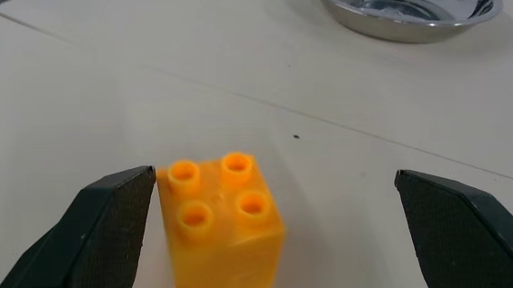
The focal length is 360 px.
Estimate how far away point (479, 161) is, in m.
0.176
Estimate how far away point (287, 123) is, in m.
0.195
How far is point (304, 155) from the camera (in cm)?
17.6
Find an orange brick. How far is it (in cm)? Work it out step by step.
Position in the image: (223, 235)
Edge pixels: (167, 242), (284, 223)
Size in pixels = √((284 - 167)² + (242 - 223)²) = 119 px
Real size ≈ 3.3 cm
Depth = focal length · real size / size in pixels = 360 · 3.3 / 119 = 10.0 cm
